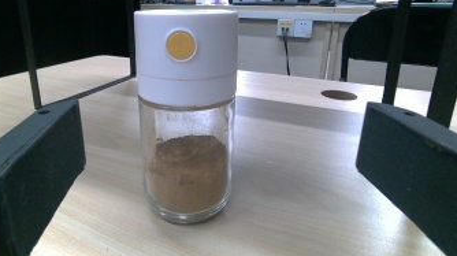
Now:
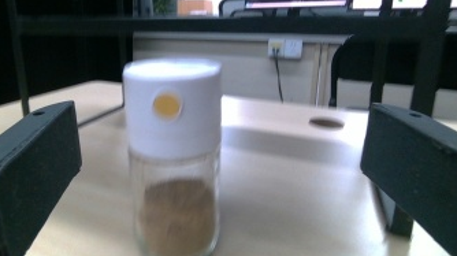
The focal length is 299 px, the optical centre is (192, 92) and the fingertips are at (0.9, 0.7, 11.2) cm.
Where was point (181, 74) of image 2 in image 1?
[196, 13]
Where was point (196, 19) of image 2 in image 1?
out of view
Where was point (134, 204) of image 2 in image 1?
[144, 157]
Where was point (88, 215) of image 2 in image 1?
[97, 173]
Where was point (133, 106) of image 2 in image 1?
[144, 46]
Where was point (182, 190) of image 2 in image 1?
[194, 142]
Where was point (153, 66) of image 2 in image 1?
[165, 11]
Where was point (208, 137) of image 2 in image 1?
[223, 82]
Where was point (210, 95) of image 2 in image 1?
[226, 36]
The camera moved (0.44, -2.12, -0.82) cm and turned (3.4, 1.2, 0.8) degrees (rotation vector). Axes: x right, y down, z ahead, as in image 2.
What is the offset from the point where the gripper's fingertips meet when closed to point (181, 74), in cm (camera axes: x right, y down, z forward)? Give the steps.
In image 1: (196, 13)
Lens distortion: small
Corrected for the turn = (196, 13) rotated by (-3.4, -1.2, -0.8) degrees = (189, 32)
Shift in y = 32 - 74 = -42 px
Pixels from centre = 32 - 92 = -60 px
Depth = (focal length × move down - pixels from centre × move ahead) / shift = (299 × (-2.12) - (-60) × (-0.82)) / (-42) = (-633.88 - 49.2) / (-42) = -683.08 / (-42) = 16.3 cm
Right of the camera = (x - centre x) × depth / focal length = (181 - 192) × 16.3 / 299 = -0.6 cm
Down from the camera = (y - centre y) × depth / focal length = (74 - 92) × 16.3 / 299 = -1.0 cm
From the fingertips = (right, down, depth) - fingertips = (-0.6, -1.0, 16.3) - (0.9, 0.7, 11.2) = (-1.5, -1.7, 5.1) cm
Would the fingertips close on that exact spot? no
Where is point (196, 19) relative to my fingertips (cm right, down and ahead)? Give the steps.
In image 1: out of view, so can't triangulate
Depth ≈ 25.1 cm
Right of the camera = (x - centre x) × depth / focal length = (196 - 192) × 25.1 / 299 = 0.3 cm
Down from the camera = (y - centre y) × depth / focal length = (19 - 92) × 25.1 / 299 = -6.1 cm
From the fingertips = (right, down, depth) - fingertips = (0.3, -6.1, 25.1) - (0.9, 0.7, 11.2) = (-0.6, -6.8, 13.9) cm
Would the fingertips close on that exact spot? no
